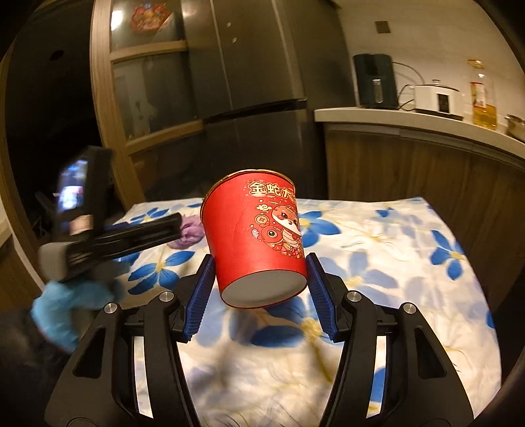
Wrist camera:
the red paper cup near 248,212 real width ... 6 cm
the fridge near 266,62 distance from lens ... 62 cm
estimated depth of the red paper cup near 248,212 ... 11 cm
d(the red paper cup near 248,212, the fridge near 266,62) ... 76 cm
